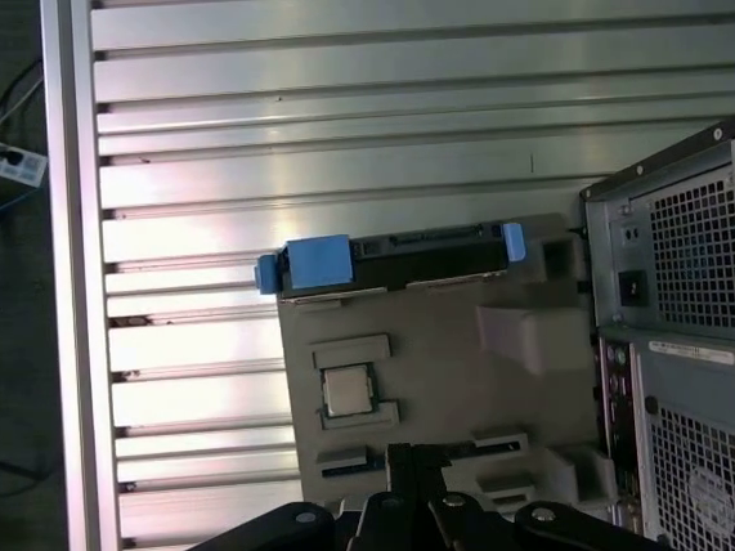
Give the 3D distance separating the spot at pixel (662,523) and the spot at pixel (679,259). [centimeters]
In the real scene, the spot at pixel (662,523) and the spot at pixel (679,259) are separated by 16.0 centimeters, point to point.
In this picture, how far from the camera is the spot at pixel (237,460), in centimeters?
The range from the camera to the spot at pixel (237,460) is 37.4 centimeters.
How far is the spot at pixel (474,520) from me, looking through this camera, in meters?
Along the camera's viewing axis, the spot at pixel (474,520) is 0.104 meters out.
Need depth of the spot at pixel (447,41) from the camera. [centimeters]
In camera coordinates, the spot at pixel (447,41) has a depth of 38.4 centimeters.
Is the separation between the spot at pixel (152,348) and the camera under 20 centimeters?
no
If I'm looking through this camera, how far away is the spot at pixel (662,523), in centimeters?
From the lens, the spot at pixel (662,523) is about 30.3 centimeters away.
